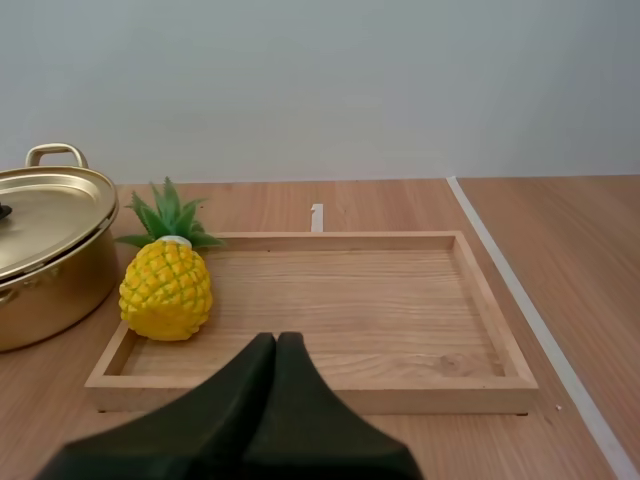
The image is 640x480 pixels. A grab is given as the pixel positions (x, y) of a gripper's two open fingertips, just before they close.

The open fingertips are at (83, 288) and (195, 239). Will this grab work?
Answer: No

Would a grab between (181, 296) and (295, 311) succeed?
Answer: No

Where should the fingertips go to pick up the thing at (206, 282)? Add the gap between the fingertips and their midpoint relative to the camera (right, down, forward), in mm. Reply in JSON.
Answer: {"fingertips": [[104, 320], [226, 278]], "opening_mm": 81, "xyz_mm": [-104, 37, 262]}

